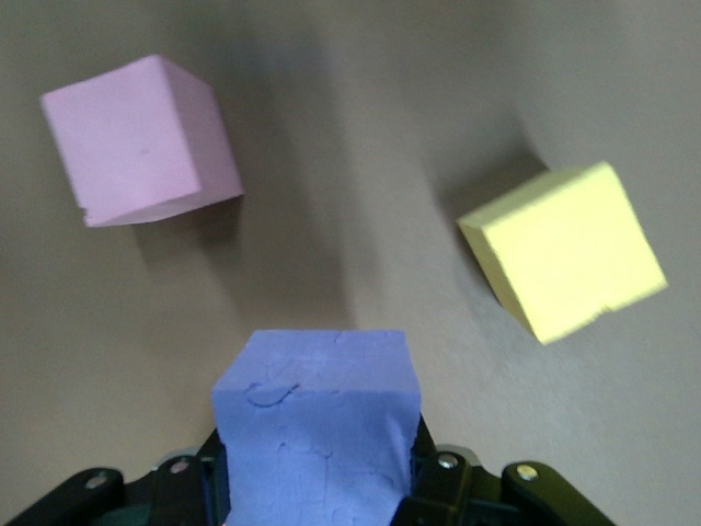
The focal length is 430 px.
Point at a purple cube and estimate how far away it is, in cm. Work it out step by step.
Pixel: (318, 408)
Endpoints: (218, 428), (416, 428)
Apparent span = 416 − 218 = 198 px
Real span ≈ 5.9 cm
Distance from the camera = focal length × real span ÷ apparent span = 430 × 5.9 ÷ 198 = 12.8 cm
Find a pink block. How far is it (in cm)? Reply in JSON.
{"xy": [139, 134], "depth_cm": 18.9}
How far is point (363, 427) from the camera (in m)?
0.125
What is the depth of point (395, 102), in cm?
23.5
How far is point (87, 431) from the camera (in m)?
0.281
